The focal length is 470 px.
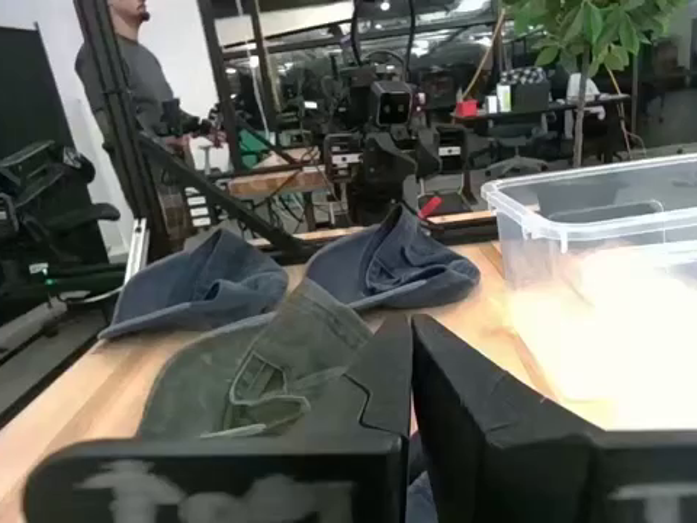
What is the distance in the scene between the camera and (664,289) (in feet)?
1.057

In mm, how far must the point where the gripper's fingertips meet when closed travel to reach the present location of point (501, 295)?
479

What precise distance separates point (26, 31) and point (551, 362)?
3.615 m

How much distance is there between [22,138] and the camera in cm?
282.9

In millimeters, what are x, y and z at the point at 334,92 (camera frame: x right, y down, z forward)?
(-17, -225, 630)

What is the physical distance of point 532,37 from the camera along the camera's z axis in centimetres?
58.5

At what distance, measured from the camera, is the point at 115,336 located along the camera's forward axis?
0.592 m

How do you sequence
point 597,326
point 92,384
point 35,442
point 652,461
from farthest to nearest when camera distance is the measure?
point 92,384, point 35,442, point 597,326, point 652,461

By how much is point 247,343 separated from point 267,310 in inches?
5.40

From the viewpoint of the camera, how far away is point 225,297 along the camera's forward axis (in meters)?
0.546

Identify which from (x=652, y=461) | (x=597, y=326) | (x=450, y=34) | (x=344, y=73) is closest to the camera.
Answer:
(x=652, y=461)

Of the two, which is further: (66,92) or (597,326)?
(66,92)

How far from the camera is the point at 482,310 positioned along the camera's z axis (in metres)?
0.531

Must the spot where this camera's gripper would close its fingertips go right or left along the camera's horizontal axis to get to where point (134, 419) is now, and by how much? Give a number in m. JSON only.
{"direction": "left", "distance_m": 0.209}

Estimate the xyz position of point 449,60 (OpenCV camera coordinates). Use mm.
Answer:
(850, -1687, 3922)

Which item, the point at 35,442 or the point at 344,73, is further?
the point at 344,73

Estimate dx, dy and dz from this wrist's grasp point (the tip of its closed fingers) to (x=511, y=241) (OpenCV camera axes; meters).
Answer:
(0.130, -0.036, 0.307)

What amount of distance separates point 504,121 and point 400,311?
154.83 inches

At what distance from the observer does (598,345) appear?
1.106 ft

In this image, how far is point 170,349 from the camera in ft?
1.816

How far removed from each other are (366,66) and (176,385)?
446 millimetres

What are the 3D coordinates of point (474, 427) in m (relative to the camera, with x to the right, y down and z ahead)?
(0.017, 0.022, 0.063)

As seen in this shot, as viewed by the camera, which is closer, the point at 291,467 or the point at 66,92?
the point at 291,467

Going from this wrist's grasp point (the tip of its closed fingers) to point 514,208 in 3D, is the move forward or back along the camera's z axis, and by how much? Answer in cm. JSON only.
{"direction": "forward", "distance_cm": 25.2}

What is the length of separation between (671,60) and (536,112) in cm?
113.3

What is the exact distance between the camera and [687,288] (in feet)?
1.057

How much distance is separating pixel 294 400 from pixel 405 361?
32.1cm
